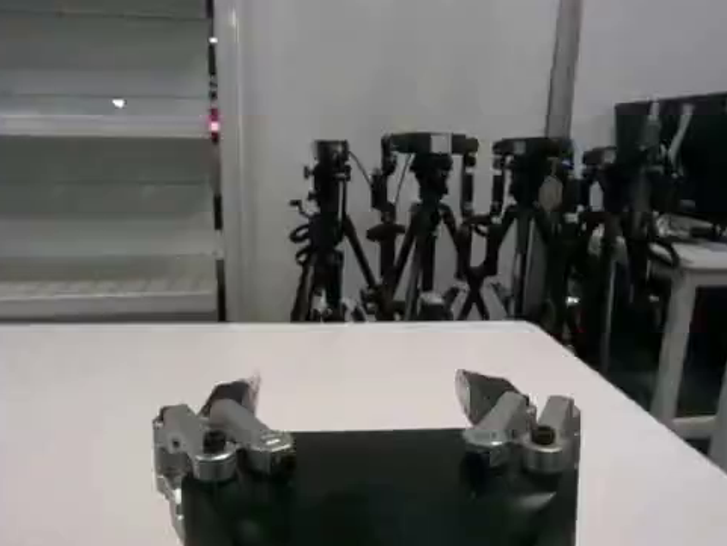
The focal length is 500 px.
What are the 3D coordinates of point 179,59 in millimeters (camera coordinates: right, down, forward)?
(-505, -581, 1359)

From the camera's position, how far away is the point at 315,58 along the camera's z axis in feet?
5.184

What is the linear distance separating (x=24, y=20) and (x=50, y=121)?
0.517 metres

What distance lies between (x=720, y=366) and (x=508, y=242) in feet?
2.597

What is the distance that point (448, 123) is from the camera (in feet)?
5.642

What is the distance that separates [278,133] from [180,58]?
35.9 centimetres

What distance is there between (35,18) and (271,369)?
4.170 ft

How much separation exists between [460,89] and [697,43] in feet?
2.908

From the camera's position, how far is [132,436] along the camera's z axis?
42.7 cm

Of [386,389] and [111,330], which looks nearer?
[386,389]

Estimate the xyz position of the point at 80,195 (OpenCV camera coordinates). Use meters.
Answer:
(-0.773, -0.210, 1.343)

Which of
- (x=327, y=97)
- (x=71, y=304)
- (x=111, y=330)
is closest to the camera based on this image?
(x=111, y=330)

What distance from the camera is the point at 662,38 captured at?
5.832 feet

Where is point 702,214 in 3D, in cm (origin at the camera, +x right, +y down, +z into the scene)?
(99.7, -17.2, 149.1)

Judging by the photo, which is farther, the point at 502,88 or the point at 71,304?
the point at 502,88

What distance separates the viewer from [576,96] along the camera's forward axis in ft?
5.830

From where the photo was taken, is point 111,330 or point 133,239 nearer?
point 111,330

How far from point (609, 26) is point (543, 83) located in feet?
0.955

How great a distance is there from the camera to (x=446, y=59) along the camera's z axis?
1.673 metres

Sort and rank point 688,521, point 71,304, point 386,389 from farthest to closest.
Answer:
point 71,304 → point 386,389 → point 688,521

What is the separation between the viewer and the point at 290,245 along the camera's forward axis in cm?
166.0

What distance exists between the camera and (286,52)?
1.557 metres

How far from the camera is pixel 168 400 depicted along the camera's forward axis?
0.491m
